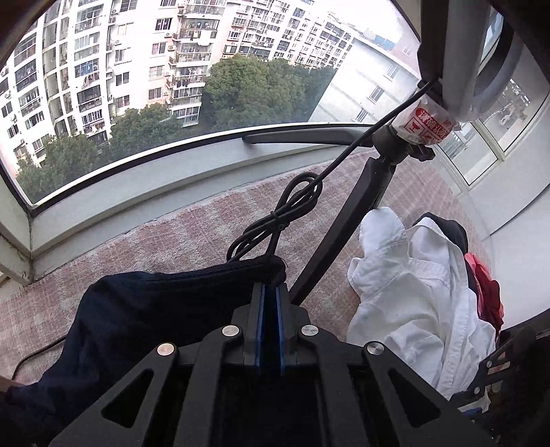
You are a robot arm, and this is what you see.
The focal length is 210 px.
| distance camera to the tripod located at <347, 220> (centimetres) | 16 |
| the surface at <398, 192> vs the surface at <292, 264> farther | surface at <398, 192> |
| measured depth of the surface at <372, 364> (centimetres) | 6 |
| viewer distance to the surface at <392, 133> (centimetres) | 13 |
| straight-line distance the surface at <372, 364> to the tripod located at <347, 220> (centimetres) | 12 |
